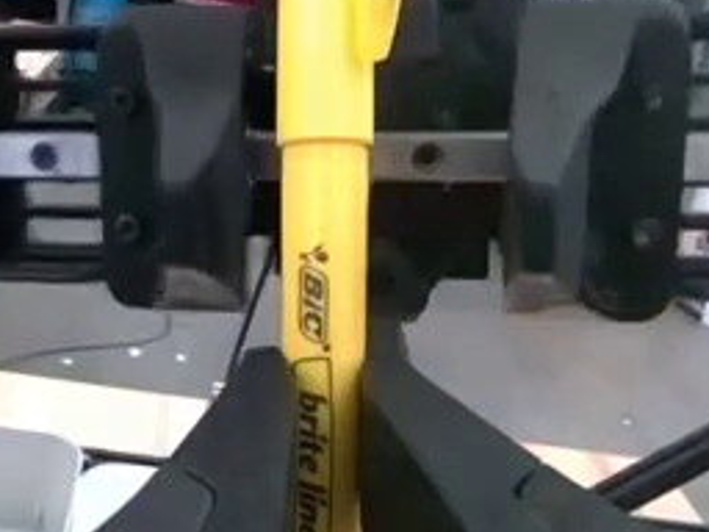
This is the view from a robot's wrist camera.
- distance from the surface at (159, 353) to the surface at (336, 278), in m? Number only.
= 2.44
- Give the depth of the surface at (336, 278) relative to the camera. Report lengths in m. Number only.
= 0.10
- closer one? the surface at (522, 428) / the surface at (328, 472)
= surface at (328, 472)
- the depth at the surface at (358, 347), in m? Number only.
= 0.10
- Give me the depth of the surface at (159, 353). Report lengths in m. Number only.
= 2.46
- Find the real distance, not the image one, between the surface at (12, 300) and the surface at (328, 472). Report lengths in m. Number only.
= 2.61
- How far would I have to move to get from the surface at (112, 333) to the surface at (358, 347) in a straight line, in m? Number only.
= 2.49
